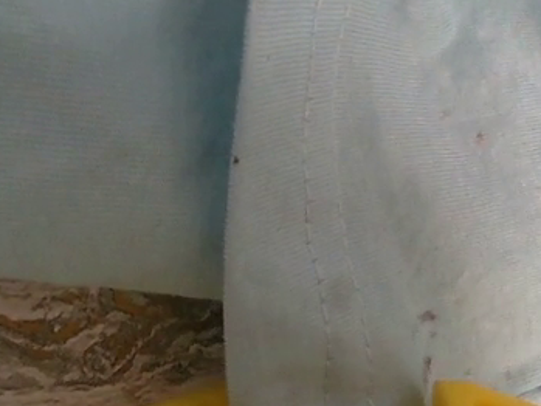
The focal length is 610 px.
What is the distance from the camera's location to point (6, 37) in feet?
0.26

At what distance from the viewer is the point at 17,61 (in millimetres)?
80

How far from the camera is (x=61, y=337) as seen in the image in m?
0.09

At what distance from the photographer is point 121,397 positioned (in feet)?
0.31

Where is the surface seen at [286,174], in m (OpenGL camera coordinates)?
(0.002, 0.004, -0.075)

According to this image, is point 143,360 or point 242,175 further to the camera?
point 143,360

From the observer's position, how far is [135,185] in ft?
0.28

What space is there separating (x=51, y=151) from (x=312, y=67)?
36mm

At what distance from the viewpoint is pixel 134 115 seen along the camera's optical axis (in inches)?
3.27

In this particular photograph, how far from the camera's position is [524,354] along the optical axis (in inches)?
3.93

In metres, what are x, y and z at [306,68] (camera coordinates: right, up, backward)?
(0.004, 0.016, -0.074)

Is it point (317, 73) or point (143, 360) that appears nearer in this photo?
point (317, 73)

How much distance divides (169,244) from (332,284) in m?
0.03

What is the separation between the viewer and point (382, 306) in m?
0.08

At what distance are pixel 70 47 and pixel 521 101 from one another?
0.07 meters

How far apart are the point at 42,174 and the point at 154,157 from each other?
0.048 feet

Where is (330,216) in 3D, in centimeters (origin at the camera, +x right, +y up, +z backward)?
(0.8, -0.2, -7.8)

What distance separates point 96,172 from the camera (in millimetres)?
84

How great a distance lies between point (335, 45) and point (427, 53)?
0.65 inches

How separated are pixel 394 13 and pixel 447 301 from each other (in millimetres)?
44
